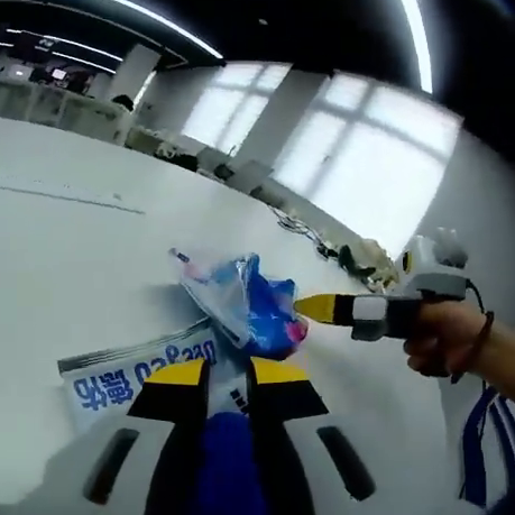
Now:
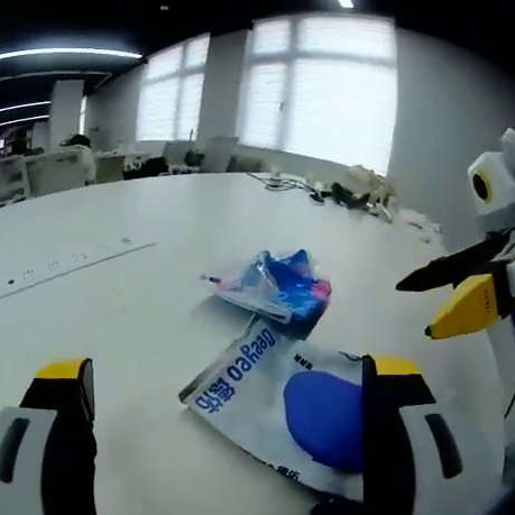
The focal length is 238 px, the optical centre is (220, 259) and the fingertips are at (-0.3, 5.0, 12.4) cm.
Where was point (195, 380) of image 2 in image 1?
[88, 356]
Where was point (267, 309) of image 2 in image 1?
[224, 320]
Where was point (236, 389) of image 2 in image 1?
[134, 394]
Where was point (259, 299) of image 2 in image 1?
[222, 304]
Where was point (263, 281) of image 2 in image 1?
[236, 283]
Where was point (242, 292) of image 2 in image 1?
[206, 286]
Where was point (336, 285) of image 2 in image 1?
[311, 336]
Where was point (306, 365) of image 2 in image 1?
[243, 407]
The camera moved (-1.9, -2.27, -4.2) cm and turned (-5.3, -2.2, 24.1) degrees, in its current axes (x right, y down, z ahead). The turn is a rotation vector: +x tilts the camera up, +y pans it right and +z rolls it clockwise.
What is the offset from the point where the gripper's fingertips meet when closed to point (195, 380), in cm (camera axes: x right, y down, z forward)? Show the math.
Same point in image 1: (88, 356)
Lens distortion: too large to triangulate
Estimated depth ≈ 14.4 cm
Right of the camera ≈ -1.7 cm
Down from the camera ≈ 8.1 cm
Offset = (right, down, depth) - fingertips = (-1.7, 8.1, 14.4) - (-0.3, 5.0, 12.4) = (-1.4, 3.1, 2.0) cm
Is that point where the fingertips would close? no
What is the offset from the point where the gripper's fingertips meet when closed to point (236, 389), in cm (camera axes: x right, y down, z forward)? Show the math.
Same point in image 1: (134, 394)
Lens distortion: too large to triangulate
Estimated depth ≈ 14.4 cm
Right of the camera ≈ 1.1 cm
Down from the camera ≈ 8.8 cm
Offset = (right, down, depth) - fingertips = (1.1, 8.8, 14.4) - (-0.3, 5.0, 12.4) = (1.4, 3.8, 2.0) cm
Is that point where the fingertips would close? no
